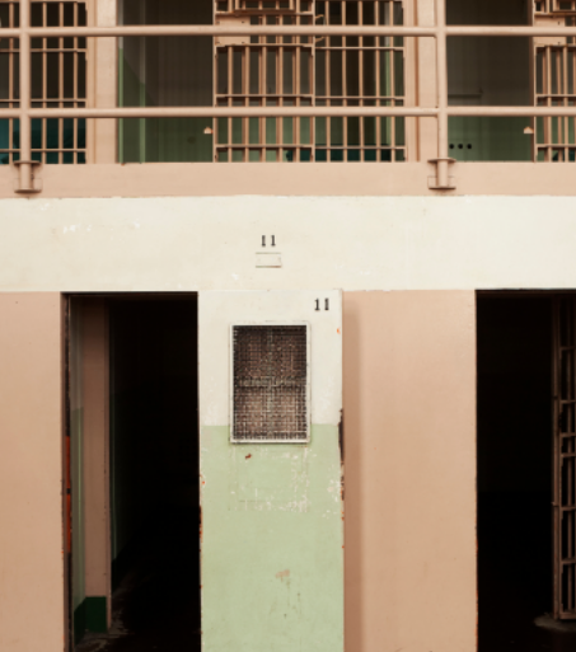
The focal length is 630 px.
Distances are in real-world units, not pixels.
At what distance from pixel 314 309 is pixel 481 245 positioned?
118 cm

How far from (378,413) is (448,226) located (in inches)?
51.0

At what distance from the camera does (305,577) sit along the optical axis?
3.91 m

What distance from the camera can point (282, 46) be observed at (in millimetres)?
4612

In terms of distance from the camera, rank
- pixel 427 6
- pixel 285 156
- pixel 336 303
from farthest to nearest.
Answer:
pixel 285 156 > pixel 427 6 > pixel 336 303

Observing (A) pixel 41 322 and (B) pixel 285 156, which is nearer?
(A) pixel 41 322

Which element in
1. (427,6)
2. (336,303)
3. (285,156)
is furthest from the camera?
(285,156)

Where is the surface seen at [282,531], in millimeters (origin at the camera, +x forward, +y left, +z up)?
(3927, 30, -1269)

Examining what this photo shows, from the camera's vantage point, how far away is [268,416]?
156 inches

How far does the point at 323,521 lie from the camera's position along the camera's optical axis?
12.8 feet

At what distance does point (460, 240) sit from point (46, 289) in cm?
271

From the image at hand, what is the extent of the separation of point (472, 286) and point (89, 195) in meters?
2.56

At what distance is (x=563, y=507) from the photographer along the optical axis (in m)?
5.10

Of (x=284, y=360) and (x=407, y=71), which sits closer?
(x=284, y=360)

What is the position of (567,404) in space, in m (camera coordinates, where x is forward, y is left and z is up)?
(5.18, -2.31, -0.65)

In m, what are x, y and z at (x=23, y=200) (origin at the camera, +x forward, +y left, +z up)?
(4.16, 1.72, 0.82)

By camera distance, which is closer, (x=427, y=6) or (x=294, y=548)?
(x=294, y=548)

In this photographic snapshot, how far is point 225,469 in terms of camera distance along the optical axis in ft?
12.9

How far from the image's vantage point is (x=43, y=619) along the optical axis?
410cm

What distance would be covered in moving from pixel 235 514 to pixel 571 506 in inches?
114

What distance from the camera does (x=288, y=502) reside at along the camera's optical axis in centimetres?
393

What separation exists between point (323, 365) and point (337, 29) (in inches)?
84.8

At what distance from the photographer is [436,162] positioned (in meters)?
4.06
